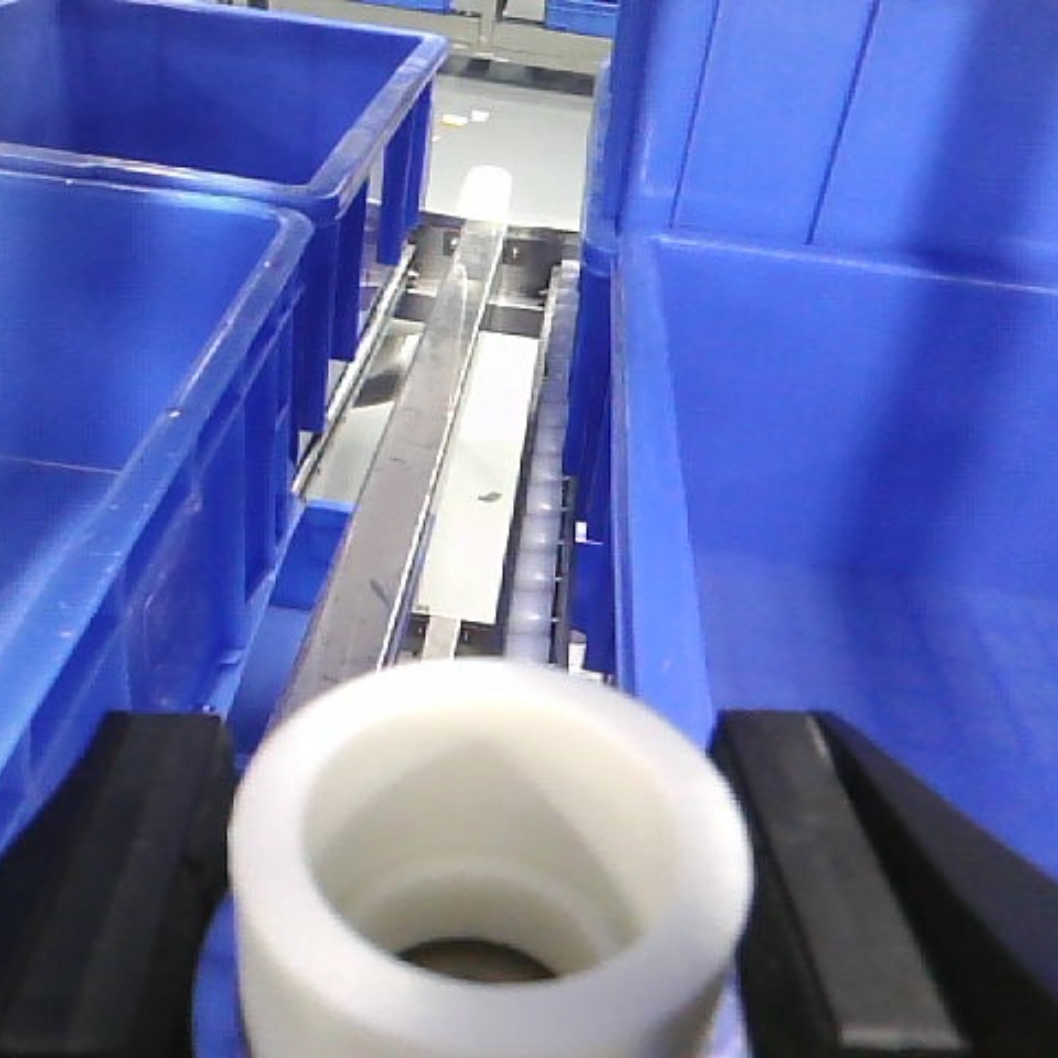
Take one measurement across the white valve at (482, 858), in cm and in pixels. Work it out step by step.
Actual size ≈ 4.3 cm
Edges: (230, 858), (750, 858)
Size in the image = 750 - 230 = 520 px
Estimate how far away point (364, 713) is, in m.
0.104
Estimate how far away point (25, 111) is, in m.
0.847
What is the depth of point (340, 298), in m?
0.591
